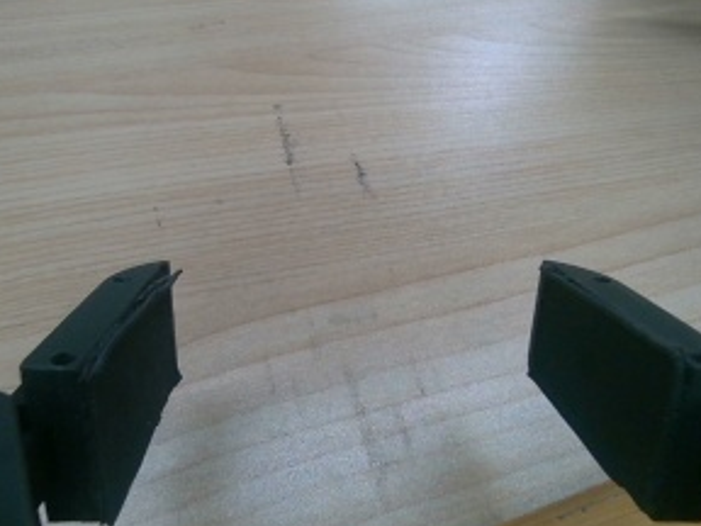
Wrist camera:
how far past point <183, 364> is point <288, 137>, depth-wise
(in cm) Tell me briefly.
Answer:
Approximately 4.7 centimeters.
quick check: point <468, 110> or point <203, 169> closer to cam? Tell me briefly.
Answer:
Point <203, 169> is nearer the lens.
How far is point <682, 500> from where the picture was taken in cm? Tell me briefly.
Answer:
Depth: 7.0 centimeters.
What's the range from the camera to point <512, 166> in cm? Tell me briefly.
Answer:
The depth is 17.6 centimeters.
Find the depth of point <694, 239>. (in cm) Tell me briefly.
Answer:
Roughly 16.5 centimeters.
